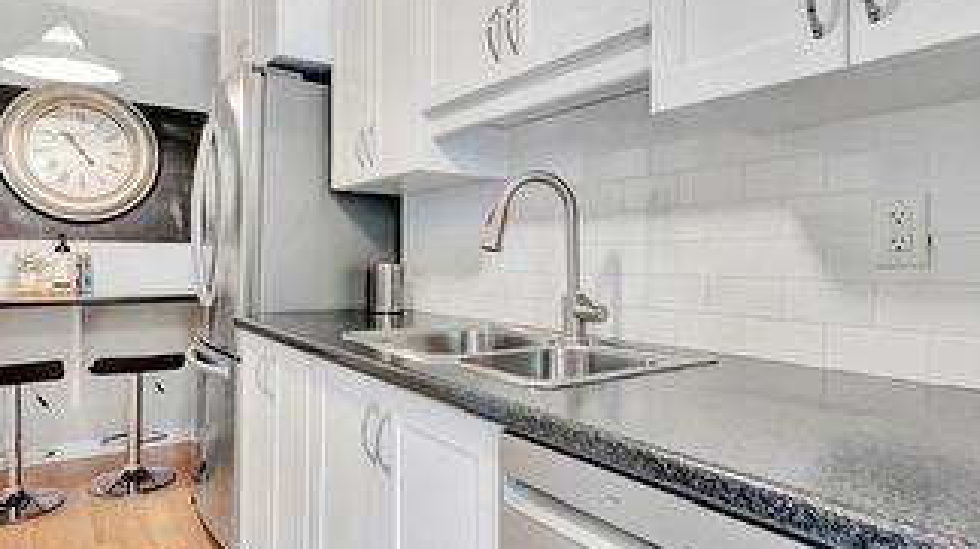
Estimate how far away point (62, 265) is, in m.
3.19
